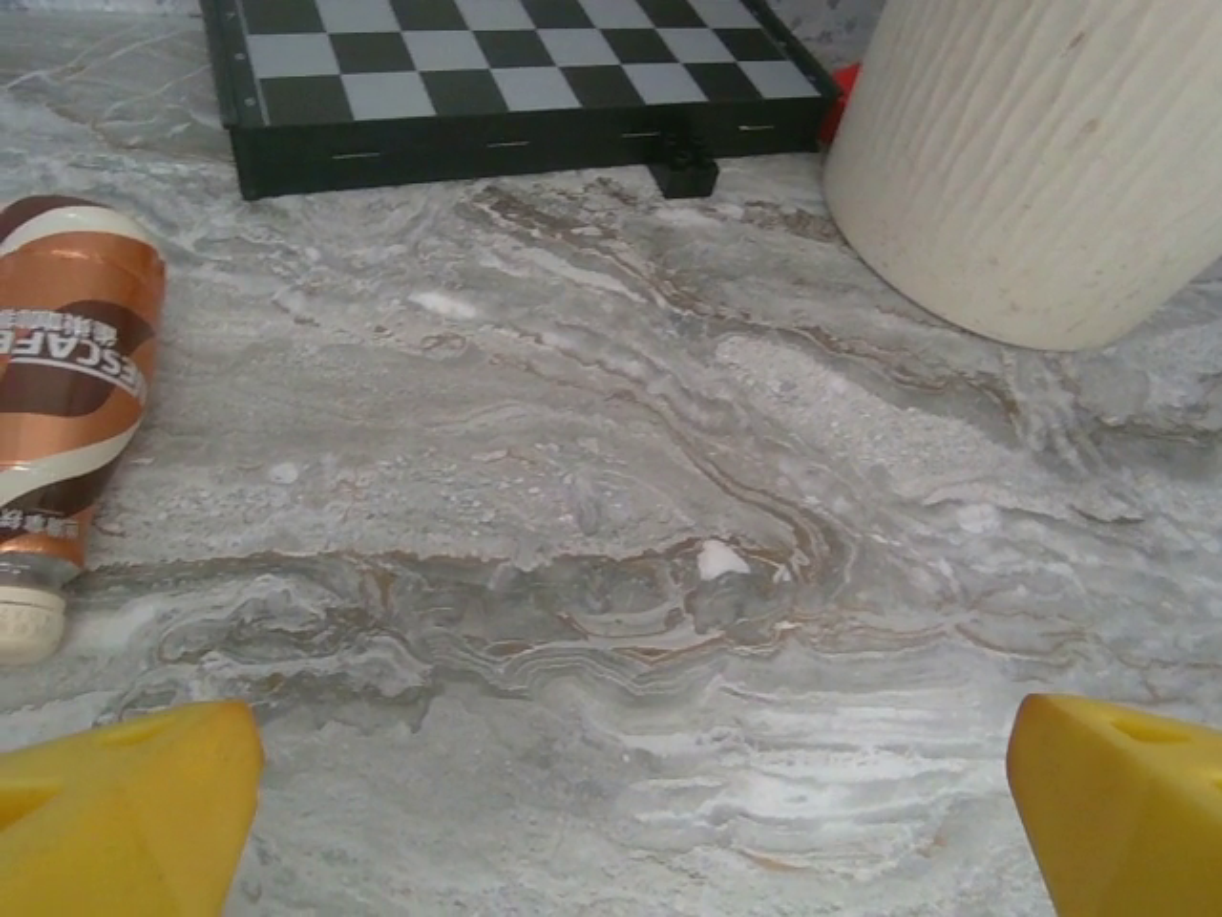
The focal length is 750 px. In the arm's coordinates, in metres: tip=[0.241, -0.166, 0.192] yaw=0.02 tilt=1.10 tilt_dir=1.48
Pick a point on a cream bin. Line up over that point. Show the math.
Cream bin: at (1032, 153)
Going straight down, the gripper lands at: (514, 903)
Error right in the picture ≈ 0.200 m
Error up in the picture ≈ 0.286 m
Picture right, in the arm's axes = (cos(yaw), sin(yaw)) = (cos(0.02), sin(0.02)) = (1.000, 0.020)
Picture up, in the arm's axes = (-sin(yaw), cos(yaw)) = (-0.020, 1.000)
Move = error right · picture right + error up · picture up = 0.200 · (1.000, 0.020) + 0.286 · (-0.020, 1.000) = (0.194, 0.290) m
New position = tip + move = (0.241, -0.166) + (0.194, 0.290) = (0.435, 0.124) m
Distance to move = √(0.194² + 0.290²) = 0.349 m
Lined up before moving (within 0.02 m)? 0.349 ≥ 0.02, so no
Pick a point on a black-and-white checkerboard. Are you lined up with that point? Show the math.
Black-and-white checkerboard: at (516, 67)
Going straight down, the gripper lands at: (514, 903)
Error right in the picture ≈ -0.038 m
Error up in the picture ≈ 0.397 m
Picture right, in the arm's axes = (cos(yaw), sin(yaw)) = (cos(0.02), sin(0.02)) = (1.000, 0.020)
Picture up, in the arm's axes = (-sin(yaw), cos(yaw)) = (-0.020, 1.000)
Move = error right · picture right + error up · picture up = -0.038 · (1.000, 0.020) + 0.397 · (-0.020, 1.000) = (-0.046, 0.396) m
New position = tip + move = (0.241, -0.166) + (-0.046, 0.396) = (0.195, 0.230) m
Distance to move = √((-0.046)² + 0.396²) = 0.399 m
Lined up (within 0.02 m)? 0.399 ≥ 0.02, so no
